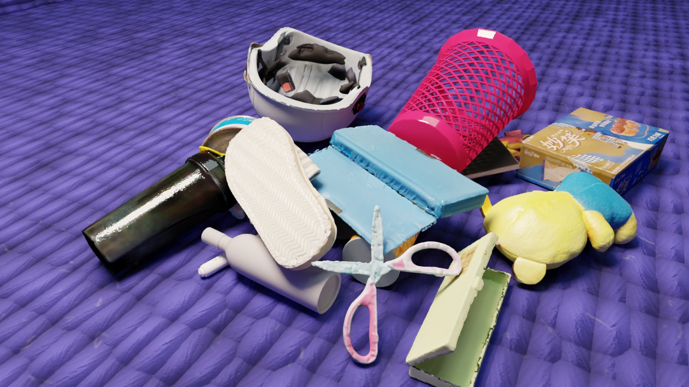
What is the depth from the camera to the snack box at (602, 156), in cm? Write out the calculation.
Edges: (524, 138), (650, 171)
Actual size across the line of sight ~ 21.7 cm
Size in the image = sqrt((650 - 524)**2 + (171 - 138)**2) = 130 px
Focal length ~ 490 px
Distance from the camera = focal length * actual size / size in the image = 490 * 21.7 / 130 = 81.8 cm
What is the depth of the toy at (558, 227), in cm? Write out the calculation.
Edges: (497, 247), (618, 194)
Actual size across the line of sight ~ 17.9 cm
Size in the image = sqrt((618 - 497)**2 + (247 - 194)**2) = 132 px
Distance from the camera = focal length * actual size / size in the image = 490 * 17.9 / 132 = 66.4 cm
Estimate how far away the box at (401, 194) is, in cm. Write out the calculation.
Edges: (336, 130), (470, 210)
Actual size across the line of sight ~ 20.8 cm
Size in the image = sqrt((470 - 336)**2 + (210 - 130)**2) = 156 px
Distance from the camera = focal length * actual size / size in the image = 490 * 20.8 / 156 = 65.3 cm
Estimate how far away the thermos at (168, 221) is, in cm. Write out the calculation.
Edges: (90, 248), (224, 166)
Actual size across the line of sight ~ 22.0 cm
Size in the image = sqrt((224 - 90)**2 + (248 - 166)**2) = 157 px
Distance from the camera = focal length * actual size / size in the image = 490 * 22.0 / 157 = 68.7 cm
